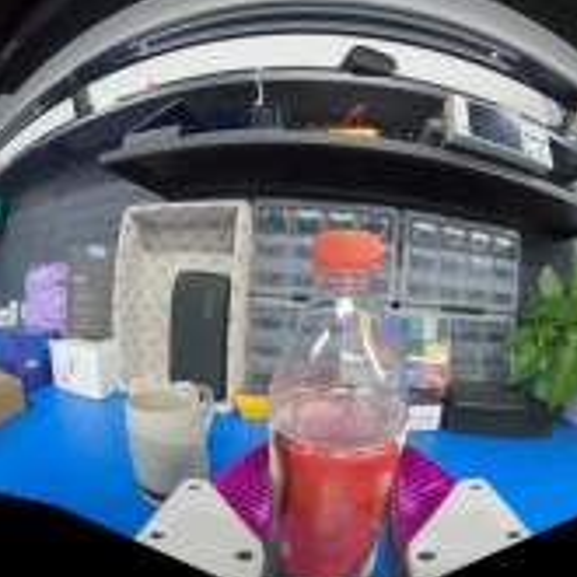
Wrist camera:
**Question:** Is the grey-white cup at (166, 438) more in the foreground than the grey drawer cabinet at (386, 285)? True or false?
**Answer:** true

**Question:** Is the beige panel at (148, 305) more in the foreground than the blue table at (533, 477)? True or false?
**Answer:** false

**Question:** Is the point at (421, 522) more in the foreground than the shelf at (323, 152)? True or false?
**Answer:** true

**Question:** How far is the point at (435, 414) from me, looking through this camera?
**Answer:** The depth is 41.2 cm.

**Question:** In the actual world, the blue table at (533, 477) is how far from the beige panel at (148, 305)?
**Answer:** Estimated: 71.1 cm.

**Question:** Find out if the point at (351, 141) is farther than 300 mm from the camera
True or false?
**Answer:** true

